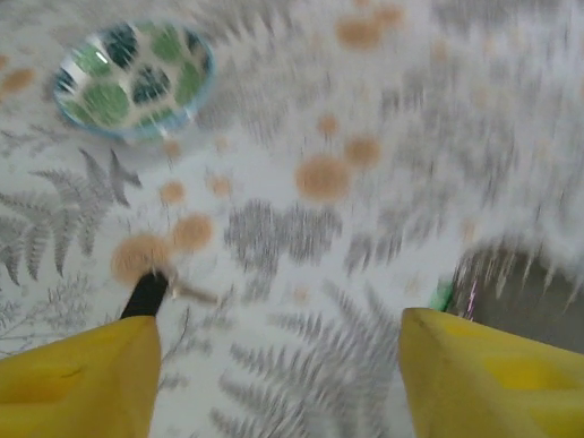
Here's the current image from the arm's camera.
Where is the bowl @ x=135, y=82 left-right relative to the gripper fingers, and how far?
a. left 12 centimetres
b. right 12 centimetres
a. left 12 centimetres
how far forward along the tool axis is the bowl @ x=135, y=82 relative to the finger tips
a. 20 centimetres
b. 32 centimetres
b. 32 centimetres
